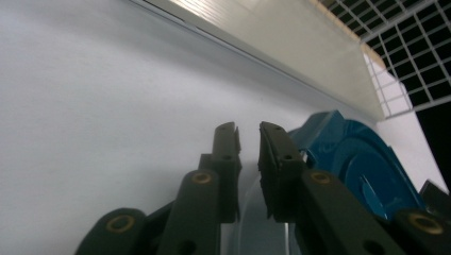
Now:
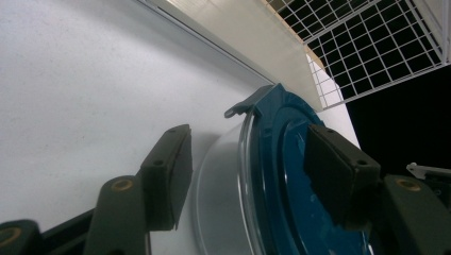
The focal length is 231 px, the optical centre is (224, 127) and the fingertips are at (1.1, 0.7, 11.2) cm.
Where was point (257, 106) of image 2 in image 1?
[311, 150]
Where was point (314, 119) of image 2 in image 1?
[384, 151]
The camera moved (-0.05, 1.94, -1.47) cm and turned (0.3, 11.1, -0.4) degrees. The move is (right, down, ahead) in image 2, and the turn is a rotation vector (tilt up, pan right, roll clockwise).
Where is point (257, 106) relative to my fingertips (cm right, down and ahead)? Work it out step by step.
Match in image 1: (311, 150)
Lens distortion: small
With the camera's turn undone = (311, 150) rotated by (-0.3, -11.1, 0.4) degrees = (263, 150)
Disparity in y = 150 − 106 = 44 px
Pixels from centre = 150 − 127 = 23 px
Depth = (focal length × move down − pixels from centre × move ahead) ÷ disparity = (231 × 1.94 − 23 × (-1.47)) ÷ 44 = (448.14 − (-33.81)) ÷ 44 = 481.95 ÷ 44 = 11.0 cm
Right of the camera = (x − centre x) × depth ÷ focal length = (257 − 224) × 11.0 ÷ 231 = 1.6 cm
Down from the camera = (y − centre y) × depth ÷ focal length = (106 − 127) × 11.0 ÷ 231 = -1.0 cm
Offset = (right, down, depth) − fingertips = (1.6, -1.0, 11.0) − (1.1, 0.7, 11.2) = (0.5, -1.7, -0.2) cm
Would the fingertips close on that exact spot? maybe
